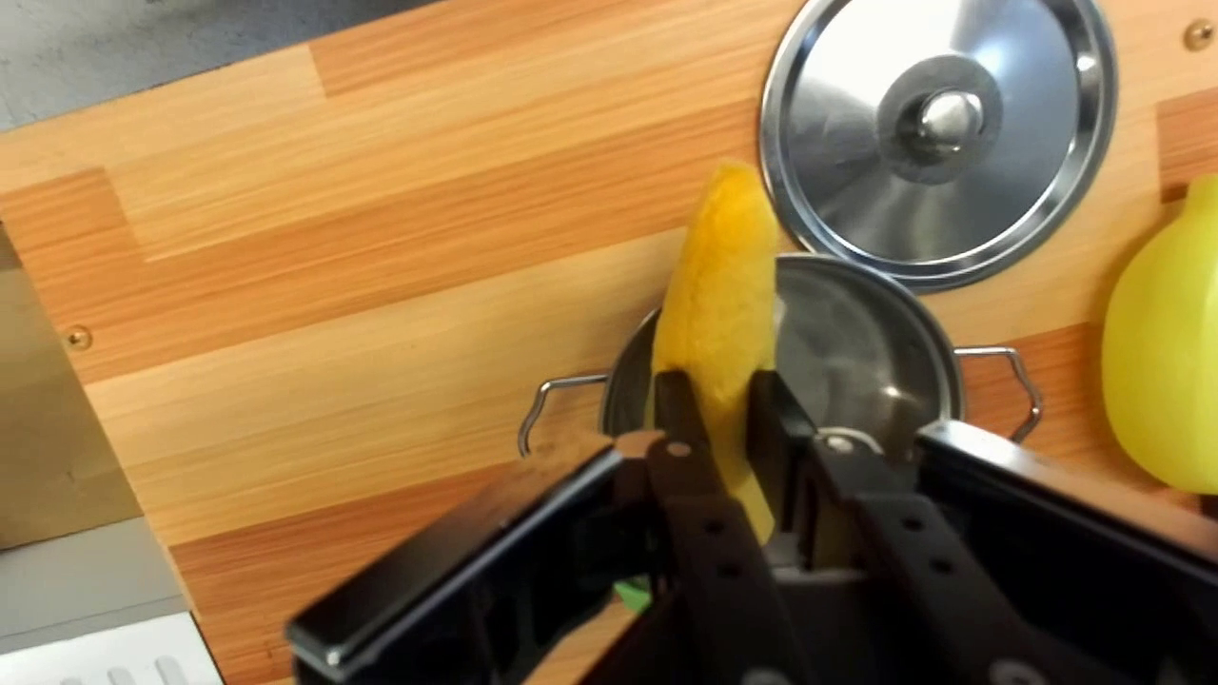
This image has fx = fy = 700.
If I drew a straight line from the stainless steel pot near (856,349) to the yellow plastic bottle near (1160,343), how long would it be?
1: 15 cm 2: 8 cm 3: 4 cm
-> 2
